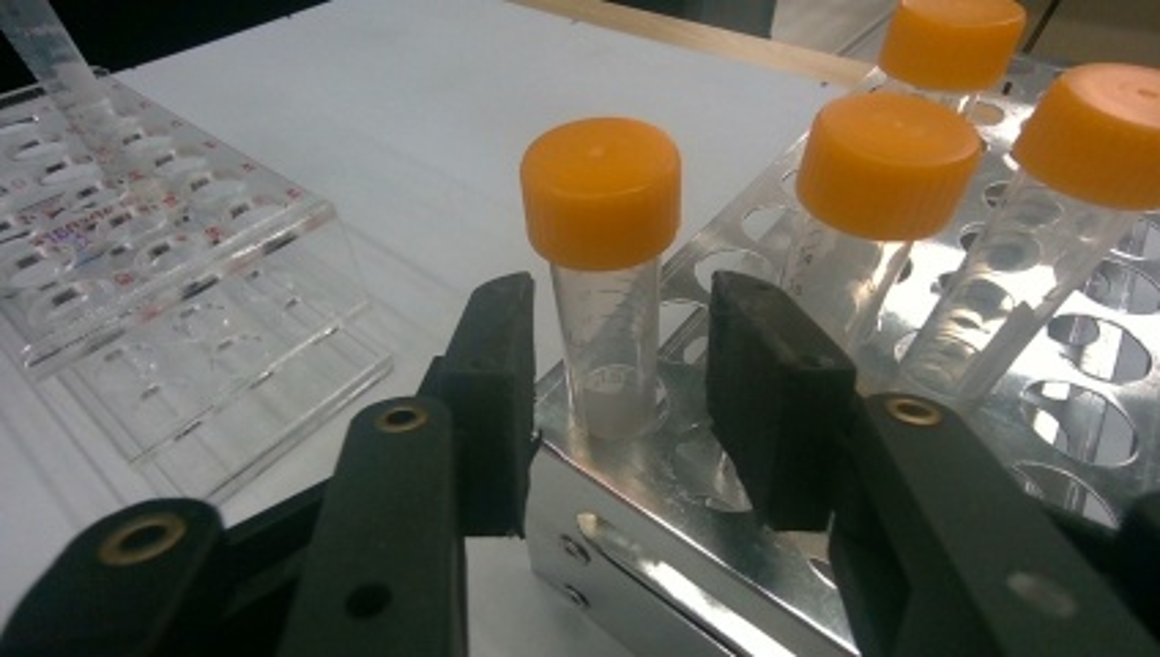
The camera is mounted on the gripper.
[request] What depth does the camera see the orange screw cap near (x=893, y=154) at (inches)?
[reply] around 2.8 inches
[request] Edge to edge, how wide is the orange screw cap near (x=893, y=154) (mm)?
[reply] around 20 millimeters
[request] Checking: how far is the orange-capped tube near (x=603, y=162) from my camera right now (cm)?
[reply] around 7.4 centimeters
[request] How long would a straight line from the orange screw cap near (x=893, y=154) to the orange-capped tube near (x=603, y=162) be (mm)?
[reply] around 35 millimeters
